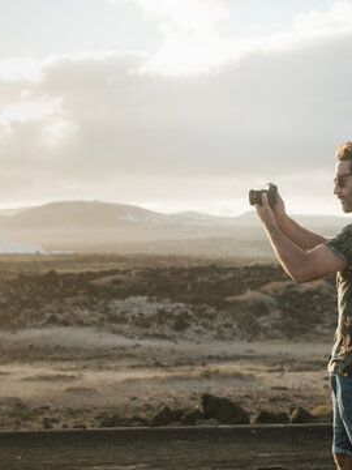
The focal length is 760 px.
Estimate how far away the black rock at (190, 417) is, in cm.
1036.7
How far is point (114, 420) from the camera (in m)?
10.65
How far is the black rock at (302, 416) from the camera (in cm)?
957.0
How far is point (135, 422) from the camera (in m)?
10.49
